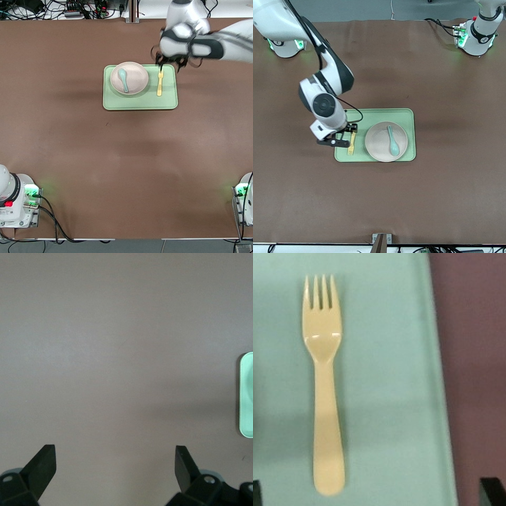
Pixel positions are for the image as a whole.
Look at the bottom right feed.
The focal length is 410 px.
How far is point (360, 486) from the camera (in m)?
0.300
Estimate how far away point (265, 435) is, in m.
0.288
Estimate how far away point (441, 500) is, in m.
0.304
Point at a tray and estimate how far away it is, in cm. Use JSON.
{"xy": [395, 404], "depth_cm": 28.5}
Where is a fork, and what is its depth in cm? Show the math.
Pixel: (324, 388)
Opposite edges: (319, 276), (333, 495)
Size in pixels = sqrt((333 - 319)^2 + (495 - 276)^2) = 219 px
Physical size ≈ 15.9 cm
Distance = focal length * physical size / size in pixels = 410 * 15.9 / 219 = 29.8 cm
